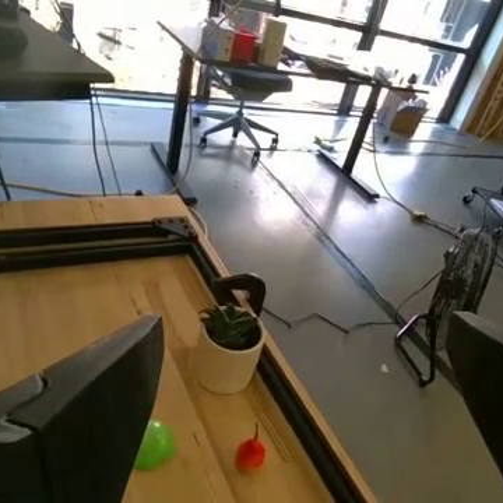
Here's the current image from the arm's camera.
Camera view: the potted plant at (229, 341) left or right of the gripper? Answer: left
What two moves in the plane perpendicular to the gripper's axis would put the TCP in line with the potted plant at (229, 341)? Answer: left 58 mm, down 219 mm
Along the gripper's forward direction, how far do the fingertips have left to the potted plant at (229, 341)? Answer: ~346 mm
